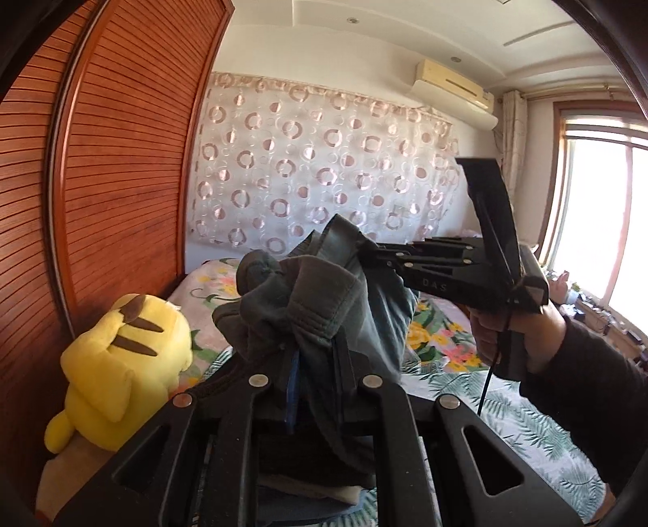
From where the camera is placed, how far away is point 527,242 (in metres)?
1.505

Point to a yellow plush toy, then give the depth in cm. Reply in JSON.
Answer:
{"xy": [122, 365], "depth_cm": 29.8}

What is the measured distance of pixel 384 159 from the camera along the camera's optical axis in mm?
1759

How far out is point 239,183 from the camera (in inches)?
68.44

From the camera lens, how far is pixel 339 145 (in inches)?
67.11

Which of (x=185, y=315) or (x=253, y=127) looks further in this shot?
(x=253, y=127)

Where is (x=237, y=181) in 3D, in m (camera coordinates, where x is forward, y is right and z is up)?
(1.733, -0.605, 0.682)

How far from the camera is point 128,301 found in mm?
407

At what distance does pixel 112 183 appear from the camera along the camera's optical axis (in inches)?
17.37

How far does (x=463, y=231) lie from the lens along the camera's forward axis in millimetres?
1954

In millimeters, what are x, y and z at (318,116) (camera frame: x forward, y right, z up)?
(1615, -3, 1159)

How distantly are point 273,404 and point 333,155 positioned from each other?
6.225 feet

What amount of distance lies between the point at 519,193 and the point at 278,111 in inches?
82.36

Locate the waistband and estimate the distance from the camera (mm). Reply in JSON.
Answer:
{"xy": [308, 300], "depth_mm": 110}

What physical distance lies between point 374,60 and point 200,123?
1485 millimetres

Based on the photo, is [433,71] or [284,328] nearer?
[284,328]

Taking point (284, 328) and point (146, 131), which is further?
point (146, 131)

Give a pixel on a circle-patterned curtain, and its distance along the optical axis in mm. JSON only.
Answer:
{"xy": [324, 183], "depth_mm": 1797}

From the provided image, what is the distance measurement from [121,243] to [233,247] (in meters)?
1.370

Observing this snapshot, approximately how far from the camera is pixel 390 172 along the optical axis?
179.7 centimetres

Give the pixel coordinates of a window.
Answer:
(600, 211)
